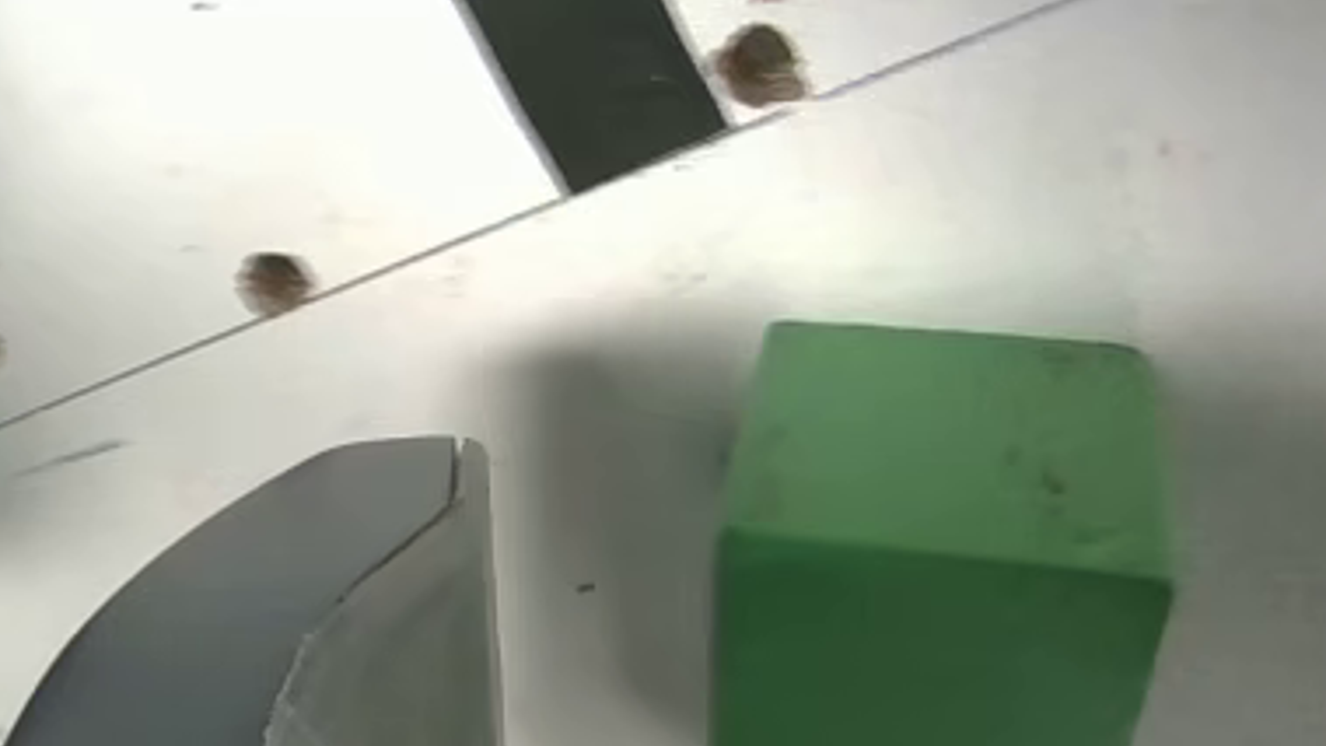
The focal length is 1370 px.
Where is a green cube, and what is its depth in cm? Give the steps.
Location: (942, 593)
Endpoints: (715, 547), (1167, 623)
Apparent size = sqrt((1167 - 715)**2 + (623 - 547)**2) = 458 px
Physical size ~ 3.9 cm
Depth = focal length * physical size / apparent size = 1370 * 3.9 / 458 = 11.7 cm
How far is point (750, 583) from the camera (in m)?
0.13
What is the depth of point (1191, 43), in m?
0.12
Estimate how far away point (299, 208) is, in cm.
16.2
